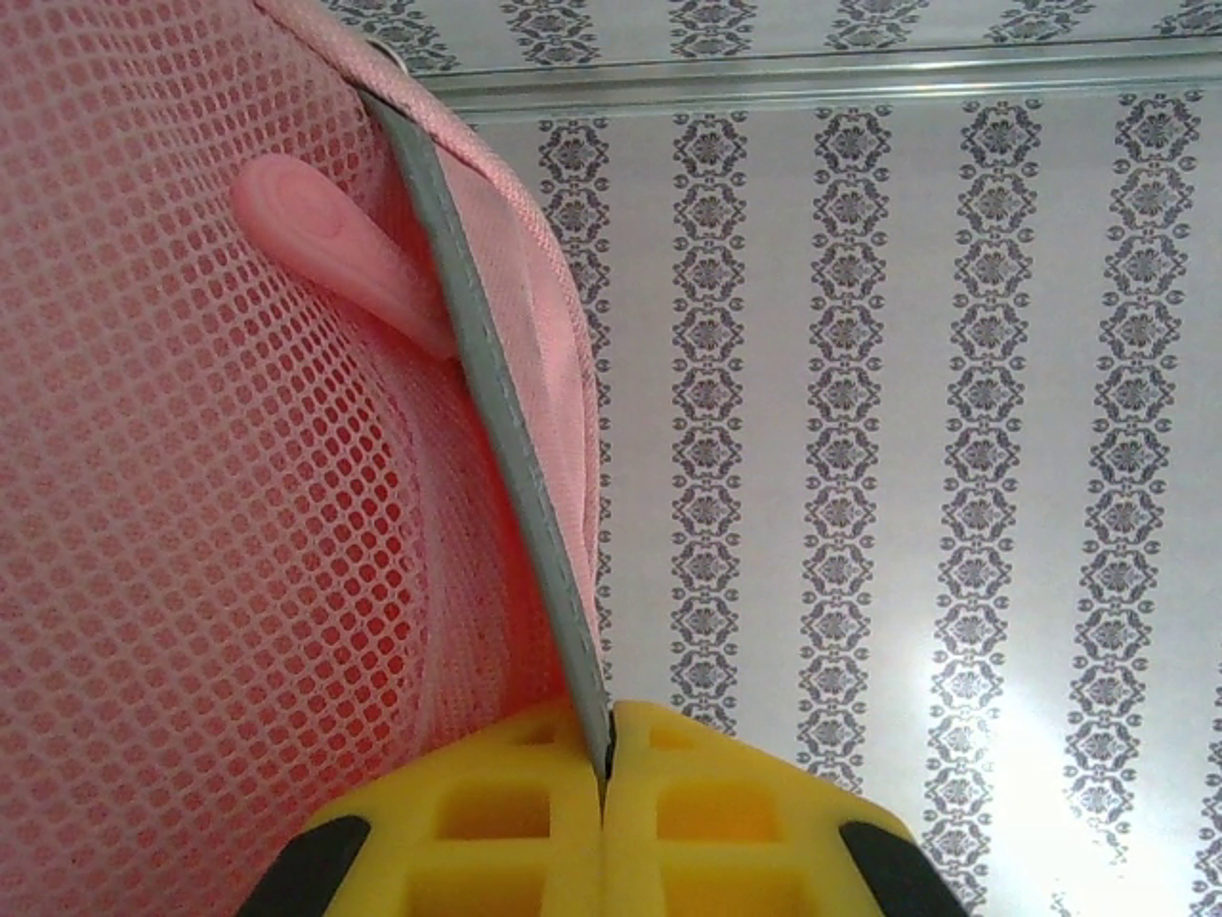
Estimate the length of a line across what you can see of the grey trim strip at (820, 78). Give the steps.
True size ≈ 4.1 cm
Opposite edges: (819, 54), (822, 101)
Apparent size = √((822 - 819)² + (101 - 54)²) = 47 px
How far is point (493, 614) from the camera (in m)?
0.098
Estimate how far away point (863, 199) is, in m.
0.716
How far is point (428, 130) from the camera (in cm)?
9.4
